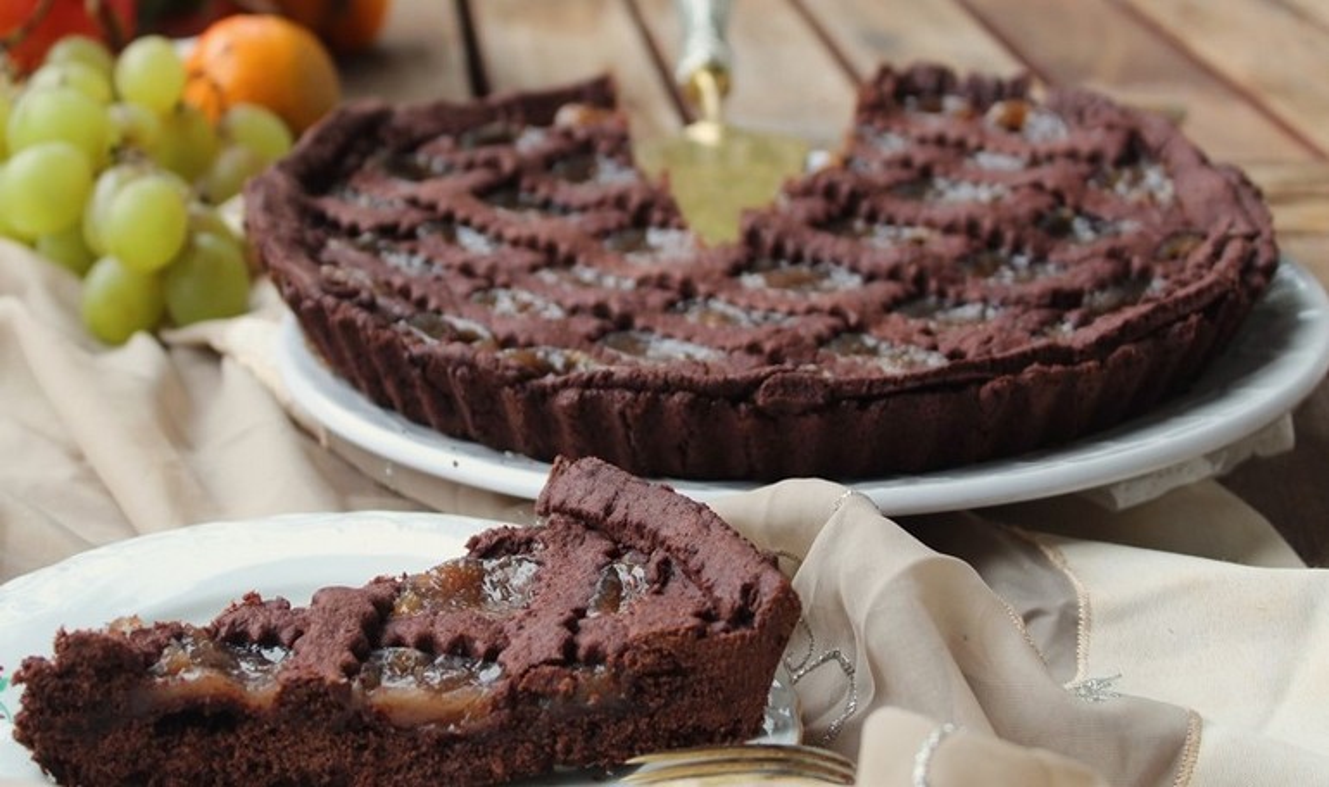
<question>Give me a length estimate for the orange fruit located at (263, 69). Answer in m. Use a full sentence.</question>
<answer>The real-world length of the orange fruit located at (263, 69) comes to approximately 0.051 meters.</answer>
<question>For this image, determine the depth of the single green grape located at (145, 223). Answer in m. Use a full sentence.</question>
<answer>The depth at the single green grape located at (145, 223) is 0.736 meters.</answer>
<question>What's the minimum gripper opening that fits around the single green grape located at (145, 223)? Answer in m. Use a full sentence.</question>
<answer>The single green grape located at (145, 223) measures 0.022 meters across.</answer>
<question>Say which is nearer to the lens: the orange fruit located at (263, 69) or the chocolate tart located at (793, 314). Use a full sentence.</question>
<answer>Measured from the camera, the closer of the orange fruit located at (263, 69) and the chocolate tart located at (793, 314) is the chocolate tart.</answer>
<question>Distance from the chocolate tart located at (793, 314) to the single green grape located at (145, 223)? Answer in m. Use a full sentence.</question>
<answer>Between the single green grape located at (145, 223) and the chocolate tart located at (793, 314), the distance is 0.188 meters.</answer>
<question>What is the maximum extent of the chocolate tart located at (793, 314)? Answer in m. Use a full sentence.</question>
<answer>The true length of the chocolate tart located at (793, 314), not its pixel size, is 0.247 meters.</answer>
